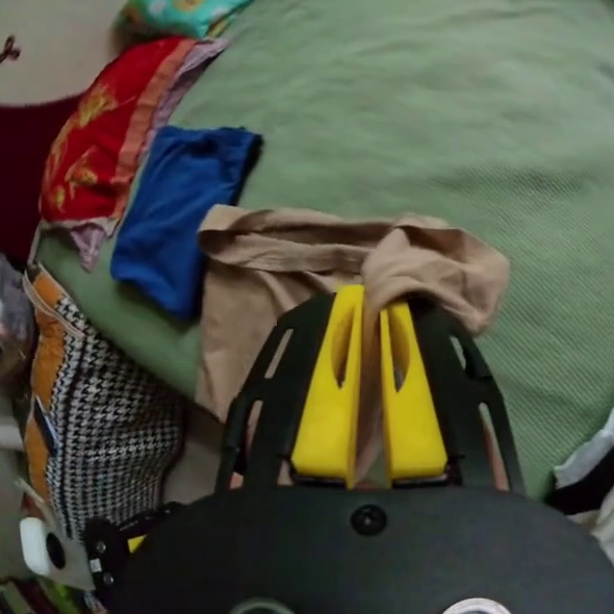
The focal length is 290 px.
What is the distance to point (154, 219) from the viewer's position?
19.33 inches

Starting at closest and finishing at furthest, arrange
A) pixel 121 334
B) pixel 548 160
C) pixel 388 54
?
pixel 548 160, pixel 388 54, pixel 121 334

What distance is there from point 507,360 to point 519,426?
0.091m

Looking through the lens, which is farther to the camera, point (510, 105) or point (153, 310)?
point (153, 310)

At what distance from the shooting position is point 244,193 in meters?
0.462

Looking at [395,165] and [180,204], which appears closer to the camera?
[395,165]

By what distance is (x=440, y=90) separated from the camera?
363 mm

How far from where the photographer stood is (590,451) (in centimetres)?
20.8

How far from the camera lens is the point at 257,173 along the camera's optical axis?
45.7 centimetres

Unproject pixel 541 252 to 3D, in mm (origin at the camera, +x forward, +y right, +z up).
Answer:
(292, 301, 73)

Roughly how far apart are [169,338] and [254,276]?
0.219 meters

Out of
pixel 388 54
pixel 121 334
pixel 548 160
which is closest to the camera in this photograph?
pixel 548 160

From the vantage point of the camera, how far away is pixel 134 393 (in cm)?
79.0

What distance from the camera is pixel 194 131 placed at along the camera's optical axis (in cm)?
48.4

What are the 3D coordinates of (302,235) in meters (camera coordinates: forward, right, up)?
(0.400, -0.009, 0.098)

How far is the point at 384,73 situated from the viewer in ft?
1.321

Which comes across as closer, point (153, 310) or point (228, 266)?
point (228, 266)

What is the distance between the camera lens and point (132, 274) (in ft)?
1.633

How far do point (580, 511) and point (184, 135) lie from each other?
831mm

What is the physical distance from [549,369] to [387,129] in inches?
16.47

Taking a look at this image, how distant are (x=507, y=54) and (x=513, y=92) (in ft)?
0.388

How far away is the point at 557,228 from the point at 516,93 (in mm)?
257

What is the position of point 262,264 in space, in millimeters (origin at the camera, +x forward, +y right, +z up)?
(411, -63, 58)
